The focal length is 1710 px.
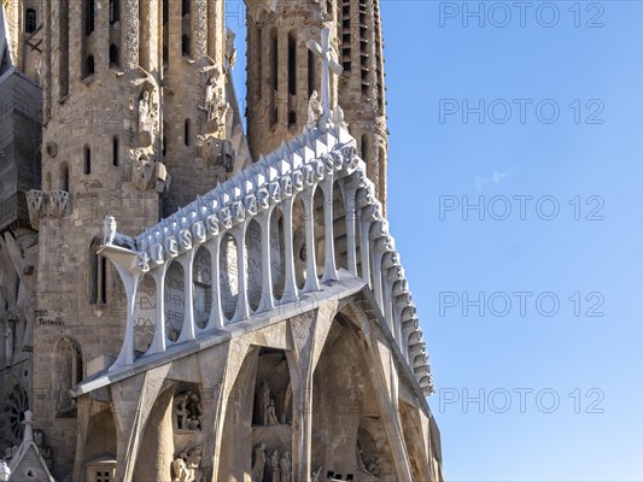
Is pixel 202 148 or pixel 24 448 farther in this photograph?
pixel 202 148

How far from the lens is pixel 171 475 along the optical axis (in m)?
40.9

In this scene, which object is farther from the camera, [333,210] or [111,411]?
[333,210]

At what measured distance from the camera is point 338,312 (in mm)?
45345

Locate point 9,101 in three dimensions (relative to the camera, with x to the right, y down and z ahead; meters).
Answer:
(-9.31, -4.15, 50.94)

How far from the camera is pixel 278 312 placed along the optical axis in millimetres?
42778

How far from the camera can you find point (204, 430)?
40.6 meters

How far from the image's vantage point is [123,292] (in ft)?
142

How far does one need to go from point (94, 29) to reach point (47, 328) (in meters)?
8.08

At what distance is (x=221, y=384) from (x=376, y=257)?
8.60m

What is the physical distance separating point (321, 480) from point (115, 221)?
9.44 metres

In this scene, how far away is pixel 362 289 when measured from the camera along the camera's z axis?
1801 inches

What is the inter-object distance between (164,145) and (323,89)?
15.1 feet

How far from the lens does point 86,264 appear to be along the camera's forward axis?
43419 millimetres

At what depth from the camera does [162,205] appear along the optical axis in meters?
45.3

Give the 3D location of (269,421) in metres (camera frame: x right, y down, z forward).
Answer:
(-1.34, 4.65, 44.09)

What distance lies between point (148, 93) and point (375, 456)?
11779 millimetres

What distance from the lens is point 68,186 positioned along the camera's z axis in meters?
44.3

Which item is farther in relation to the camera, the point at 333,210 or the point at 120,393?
the point at 333,210

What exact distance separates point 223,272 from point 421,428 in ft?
26.4

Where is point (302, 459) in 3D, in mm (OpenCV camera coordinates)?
(-482, 5468, 42717)
